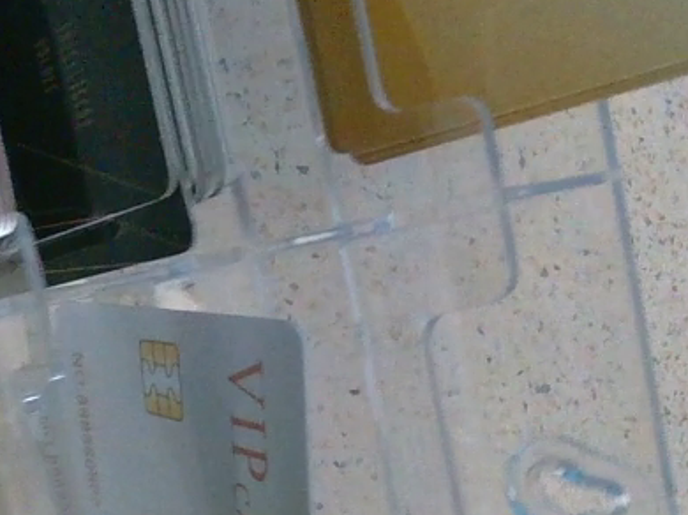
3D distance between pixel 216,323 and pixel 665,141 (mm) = 247
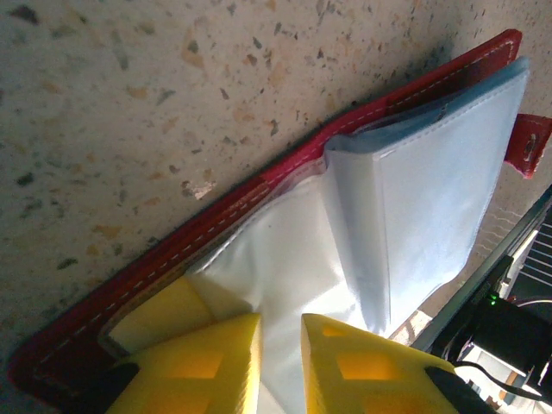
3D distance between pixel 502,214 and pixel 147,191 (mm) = 360
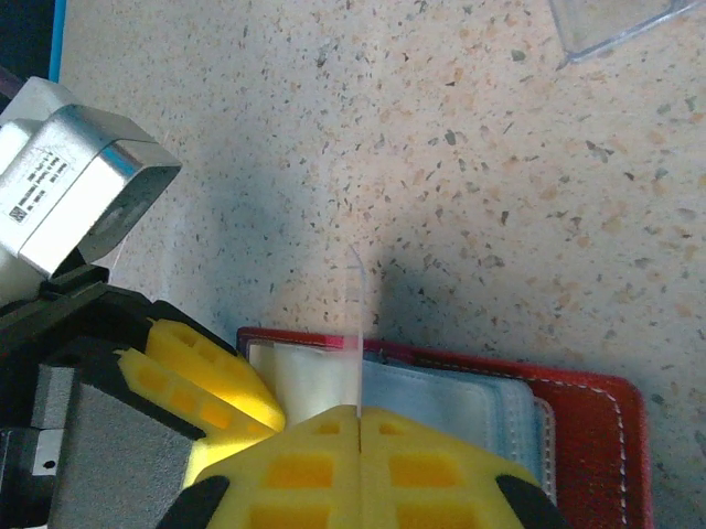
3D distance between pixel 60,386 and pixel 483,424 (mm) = 113
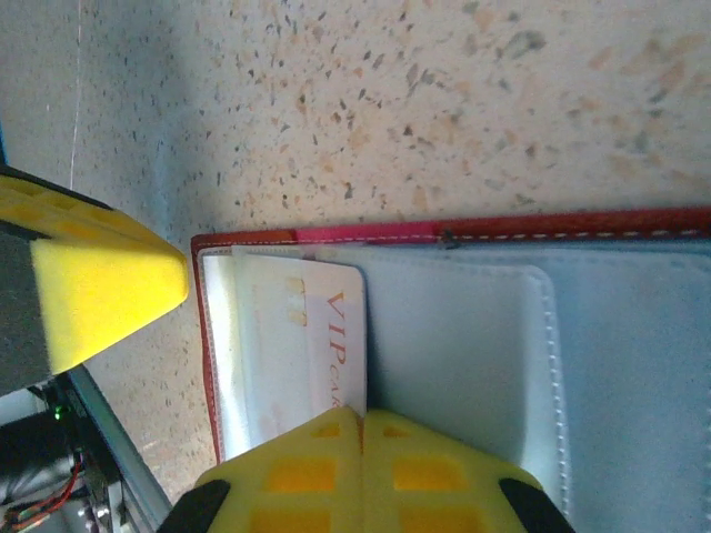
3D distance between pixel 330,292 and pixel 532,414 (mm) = 46
